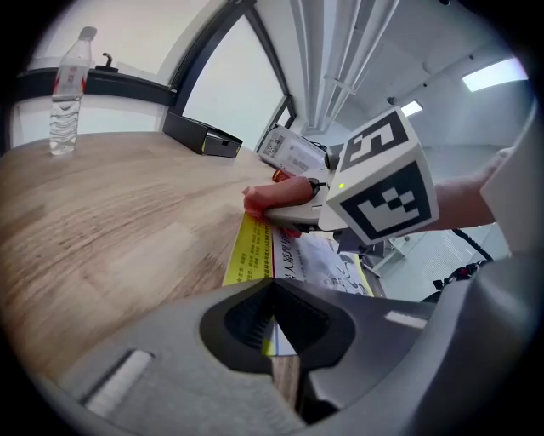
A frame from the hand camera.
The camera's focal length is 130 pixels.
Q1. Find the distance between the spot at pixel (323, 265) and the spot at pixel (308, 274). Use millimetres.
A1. 49 mm

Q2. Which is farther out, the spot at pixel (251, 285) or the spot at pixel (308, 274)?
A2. the spot at pixel (308, 274)

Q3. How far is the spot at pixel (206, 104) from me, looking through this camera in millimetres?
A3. 755 mm

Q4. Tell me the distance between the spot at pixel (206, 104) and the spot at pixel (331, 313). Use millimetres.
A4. 1288 mm

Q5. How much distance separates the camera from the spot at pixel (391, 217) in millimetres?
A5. 67 mm

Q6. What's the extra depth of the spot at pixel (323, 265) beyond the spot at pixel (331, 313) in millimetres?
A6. 137 mm

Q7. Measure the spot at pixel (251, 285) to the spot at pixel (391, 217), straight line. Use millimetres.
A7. 113 mm

